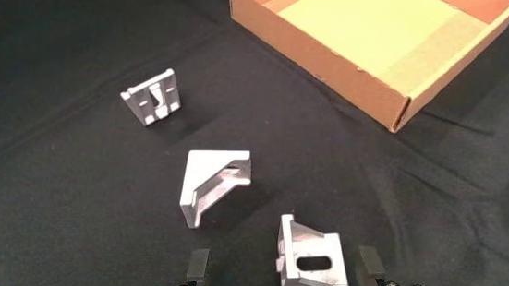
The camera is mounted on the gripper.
Width-wise, the bracket @ <152, 100> comes in at 3.8 cm.
